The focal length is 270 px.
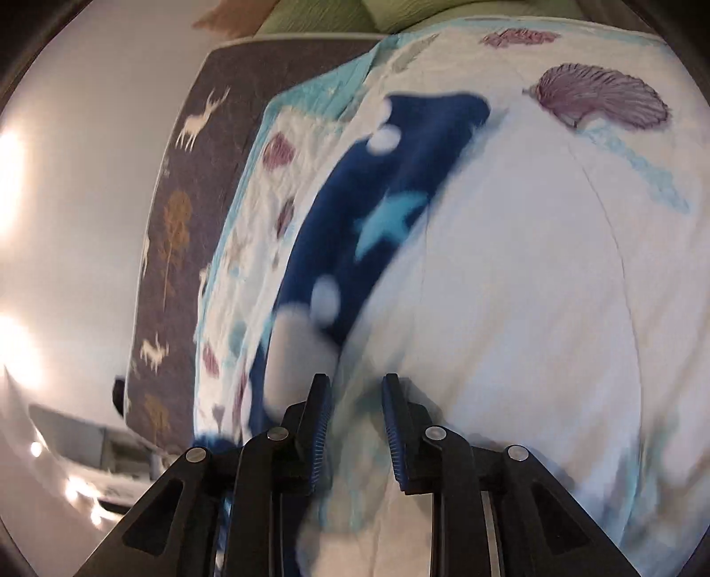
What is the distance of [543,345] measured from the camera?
0.249 feet

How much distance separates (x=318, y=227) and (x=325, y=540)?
19.2cm

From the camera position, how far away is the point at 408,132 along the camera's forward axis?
161mm

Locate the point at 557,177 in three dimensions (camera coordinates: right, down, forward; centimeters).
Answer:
(9.5, -6.4, 9.2)

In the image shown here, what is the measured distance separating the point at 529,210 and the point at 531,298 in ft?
0.145

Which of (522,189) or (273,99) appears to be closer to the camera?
(522,189)

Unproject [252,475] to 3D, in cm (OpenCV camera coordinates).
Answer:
(-2.7, 4.3, 5.9)

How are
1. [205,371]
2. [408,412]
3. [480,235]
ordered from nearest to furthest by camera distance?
[408,412] → [480,235] → [205,371]

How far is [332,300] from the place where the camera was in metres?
0.160

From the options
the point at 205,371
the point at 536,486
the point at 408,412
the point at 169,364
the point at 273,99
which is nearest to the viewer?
the point at 536,486

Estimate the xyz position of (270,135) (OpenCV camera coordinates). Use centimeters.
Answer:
(-20.4, -42.0, 52.5)

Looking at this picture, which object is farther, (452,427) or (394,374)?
(394,374)

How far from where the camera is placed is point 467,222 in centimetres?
12.0

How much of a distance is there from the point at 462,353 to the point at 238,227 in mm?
630

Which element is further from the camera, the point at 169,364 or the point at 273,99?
the point at 169,364

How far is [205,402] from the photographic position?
2.411 feet

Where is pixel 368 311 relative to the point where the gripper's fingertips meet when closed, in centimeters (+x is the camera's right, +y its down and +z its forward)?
(0.5, -3.7, 2.2)

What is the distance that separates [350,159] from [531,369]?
189 millimetres

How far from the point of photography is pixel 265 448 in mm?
70

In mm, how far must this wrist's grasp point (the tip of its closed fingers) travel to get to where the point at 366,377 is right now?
7

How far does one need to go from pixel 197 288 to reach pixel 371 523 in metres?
0.826

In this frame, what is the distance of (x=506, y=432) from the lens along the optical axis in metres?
0.074

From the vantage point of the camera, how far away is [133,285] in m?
0.933

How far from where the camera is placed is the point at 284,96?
0.467 meters

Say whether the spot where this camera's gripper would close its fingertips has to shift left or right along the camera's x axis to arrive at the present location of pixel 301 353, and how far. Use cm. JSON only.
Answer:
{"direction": "left", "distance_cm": 3.2}

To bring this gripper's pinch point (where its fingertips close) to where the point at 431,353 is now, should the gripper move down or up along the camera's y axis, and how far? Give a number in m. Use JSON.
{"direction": "up", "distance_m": 0.019}
